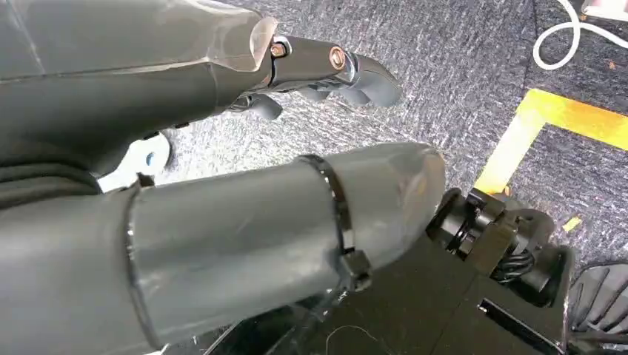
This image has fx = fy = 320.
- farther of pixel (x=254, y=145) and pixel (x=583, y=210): pixel (x=254, y=145)
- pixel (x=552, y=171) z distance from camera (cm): 48.9
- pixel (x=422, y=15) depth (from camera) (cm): 58.6
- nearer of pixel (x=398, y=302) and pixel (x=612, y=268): pixel (x=398, y=302)
